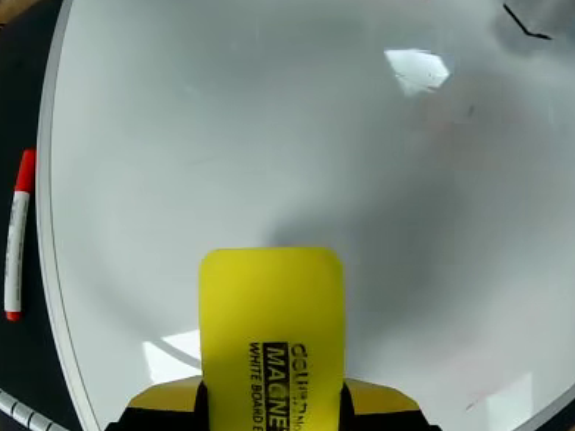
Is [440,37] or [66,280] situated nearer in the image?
[66,280]

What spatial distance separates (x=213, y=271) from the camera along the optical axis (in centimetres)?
9.4

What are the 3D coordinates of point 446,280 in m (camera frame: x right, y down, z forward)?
(0.103, 0.039, 0.179)

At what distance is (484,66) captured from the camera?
0.708ft

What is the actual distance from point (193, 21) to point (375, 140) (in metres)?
0.182

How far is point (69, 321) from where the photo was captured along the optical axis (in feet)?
0.555

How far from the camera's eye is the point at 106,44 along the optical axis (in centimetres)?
21.8

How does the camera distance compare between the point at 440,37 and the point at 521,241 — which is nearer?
the point at 521,241

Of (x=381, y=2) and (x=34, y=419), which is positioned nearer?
(x=34, y=419)

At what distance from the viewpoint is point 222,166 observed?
192mm

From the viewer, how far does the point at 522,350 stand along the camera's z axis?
6.62 inches

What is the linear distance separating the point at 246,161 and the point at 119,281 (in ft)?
0.370

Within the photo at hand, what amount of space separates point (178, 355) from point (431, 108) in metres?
0.243

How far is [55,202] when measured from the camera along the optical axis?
0.187 meters

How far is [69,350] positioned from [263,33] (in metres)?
0.280

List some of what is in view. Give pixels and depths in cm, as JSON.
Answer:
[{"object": "eraser", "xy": [269, 381], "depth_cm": 8.5}]

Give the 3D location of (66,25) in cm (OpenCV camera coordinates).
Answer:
(-23.6, -22.0, 22.9)

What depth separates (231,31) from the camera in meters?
0.216
